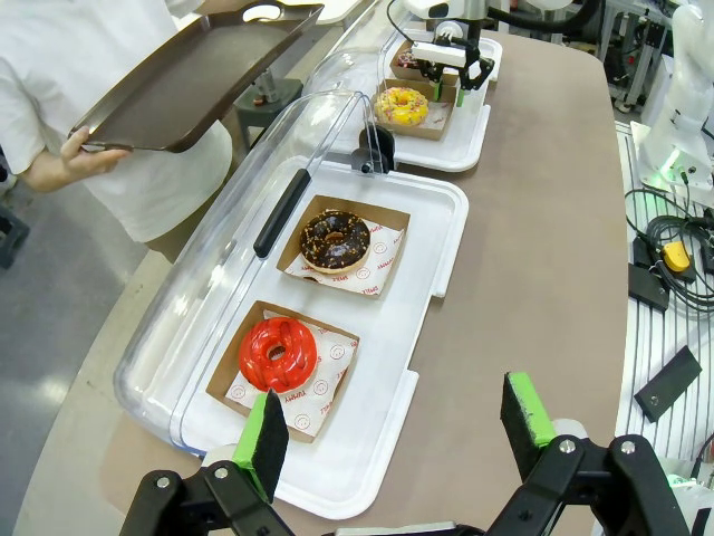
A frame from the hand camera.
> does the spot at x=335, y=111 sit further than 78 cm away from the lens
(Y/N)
N.
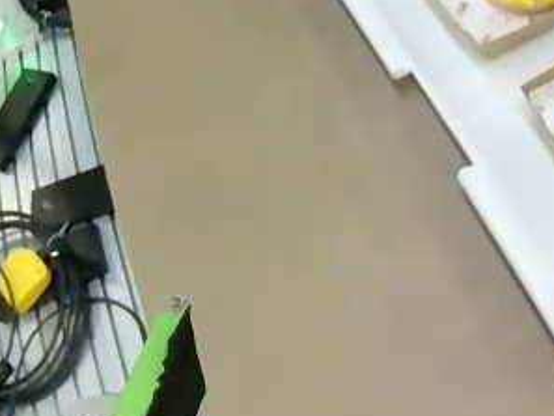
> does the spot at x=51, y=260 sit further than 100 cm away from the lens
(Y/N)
N.
